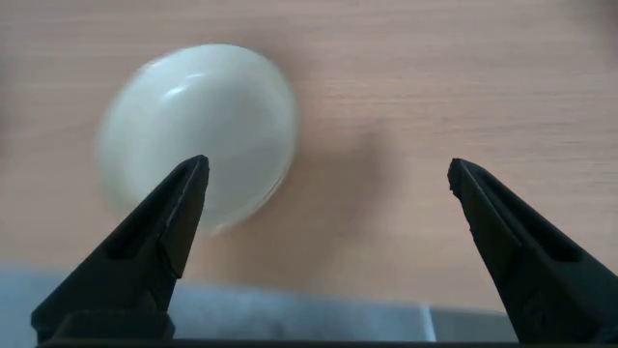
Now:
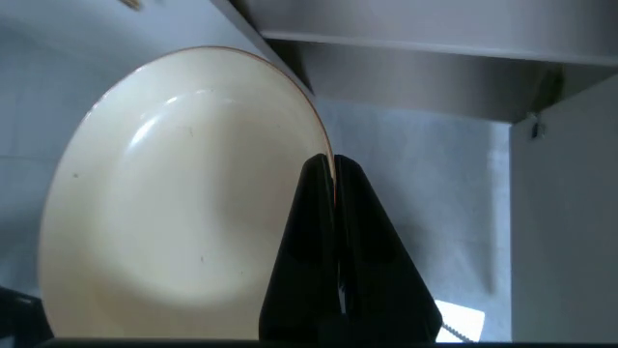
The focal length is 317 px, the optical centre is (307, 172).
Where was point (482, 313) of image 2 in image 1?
out of view
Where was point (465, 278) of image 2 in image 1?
out of view
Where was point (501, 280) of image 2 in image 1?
out of view
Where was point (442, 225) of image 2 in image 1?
out of view
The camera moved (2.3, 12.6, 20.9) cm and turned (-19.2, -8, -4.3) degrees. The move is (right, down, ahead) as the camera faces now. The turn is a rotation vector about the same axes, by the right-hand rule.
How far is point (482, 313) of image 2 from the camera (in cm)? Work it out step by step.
Match in image 1: out of view, so can't triangulate
Depth by eye ≈ 69.3 cm
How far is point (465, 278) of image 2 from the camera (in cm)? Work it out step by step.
Match in image 1: out of view, so can't triangulate
Depth by eye ≈ 70.3 cm
